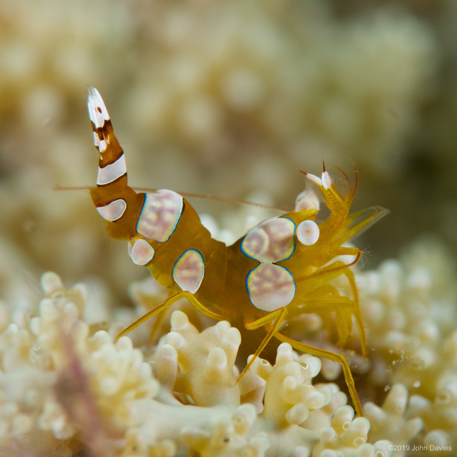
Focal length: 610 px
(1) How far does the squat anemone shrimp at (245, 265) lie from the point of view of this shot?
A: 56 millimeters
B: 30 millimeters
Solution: B
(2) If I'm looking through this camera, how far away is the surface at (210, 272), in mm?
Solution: 30 millimeters
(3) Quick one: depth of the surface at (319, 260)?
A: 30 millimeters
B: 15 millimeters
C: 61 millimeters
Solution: A
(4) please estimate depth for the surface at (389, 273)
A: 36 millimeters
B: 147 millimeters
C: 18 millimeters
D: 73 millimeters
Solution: A
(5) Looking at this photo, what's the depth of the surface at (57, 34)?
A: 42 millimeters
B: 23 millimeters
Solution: A
